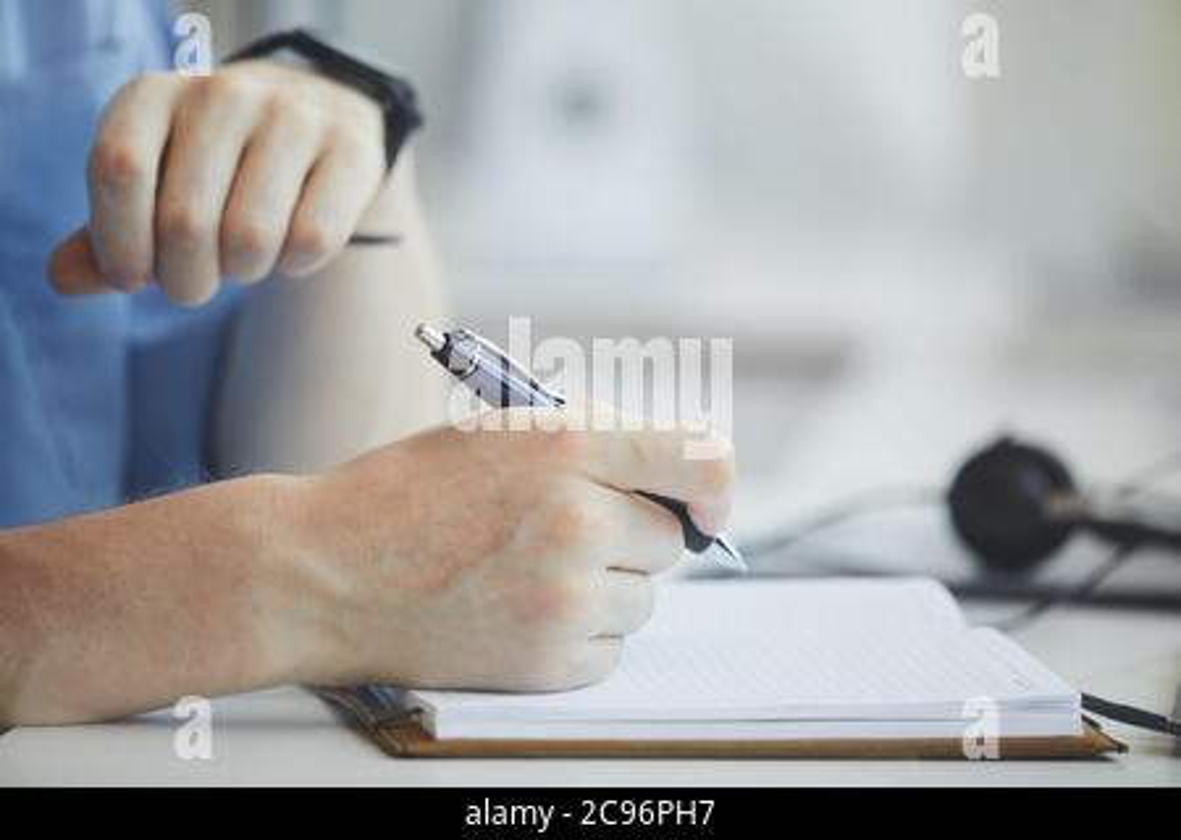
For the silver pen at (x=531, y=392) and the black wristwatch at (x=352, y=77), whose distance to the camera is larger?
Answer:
the black wristwatch
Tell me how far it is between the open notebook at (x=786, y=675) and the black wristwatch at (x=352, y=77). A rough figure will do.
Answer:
314 millimeters
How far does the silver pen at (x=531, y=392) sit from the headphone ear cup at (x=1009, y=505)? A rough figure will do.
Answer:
313 millimeters
